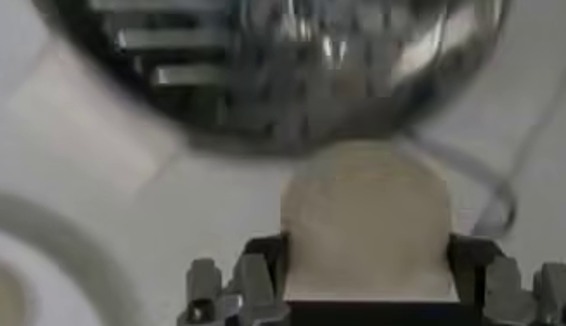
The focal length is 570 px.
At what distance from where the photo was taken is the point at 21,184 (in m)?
0.48

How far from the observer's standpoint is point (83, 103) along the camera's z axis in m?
0.49

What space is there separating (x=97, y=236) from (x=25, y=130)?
10.3 cm

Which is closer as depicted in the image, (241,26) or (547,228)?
(241,26)

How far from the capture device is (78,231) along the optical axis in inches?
19.30

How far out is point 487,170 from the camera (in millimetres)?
590

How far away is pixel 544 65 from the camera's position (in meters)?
0.60

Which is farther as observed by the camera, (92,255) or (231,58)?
(92,255)

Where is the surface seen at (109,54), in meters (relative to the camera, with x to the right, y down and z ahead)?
(-0.106, -0.067, 0.358)

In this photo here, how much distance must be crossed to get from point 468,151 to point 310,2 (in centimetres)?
28.3

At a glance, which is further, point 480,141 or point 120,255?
point 480,141

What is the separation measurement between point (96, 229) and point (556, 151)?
480 mm

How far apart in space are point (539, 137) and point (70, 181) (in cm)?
47.5

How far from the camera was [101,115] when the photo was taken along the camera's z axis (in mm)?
489

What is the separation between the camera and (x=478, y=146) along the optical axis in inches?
23.03

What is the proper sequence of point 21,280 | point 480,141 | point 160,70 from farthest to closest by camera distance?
point 480,141, point 21,280, point 160,70

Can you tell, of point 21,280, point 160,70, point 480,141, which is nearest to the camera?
point 160,70

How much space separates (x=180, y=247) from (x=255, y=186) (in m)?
0.08

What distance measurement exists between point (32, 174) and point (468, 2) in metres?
0.37

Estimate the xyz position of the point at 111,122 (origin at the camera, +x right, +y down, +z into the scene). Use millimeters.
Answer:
(-142, -35, 491)

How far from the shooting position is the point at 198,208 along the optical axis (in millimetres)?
513

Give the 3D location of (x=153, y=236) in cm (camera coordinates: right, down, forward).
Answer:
(-10.9, 6.1, 50.5)

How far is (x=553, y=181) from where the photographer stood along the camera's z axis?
1.984 feet
